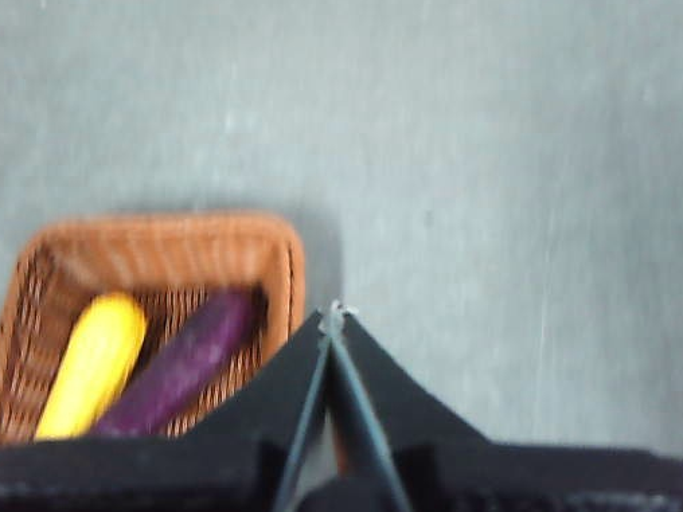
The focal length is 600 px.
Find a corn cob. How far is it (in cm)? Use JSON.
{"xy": [93, 362], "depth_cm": 37.4}
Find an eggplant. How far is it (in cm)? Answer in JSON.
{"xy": [182, 362], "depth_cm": 37.4}
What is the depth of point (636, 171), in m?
0.477
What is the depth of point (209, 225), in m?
0.401
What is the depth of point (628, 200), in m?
0.466
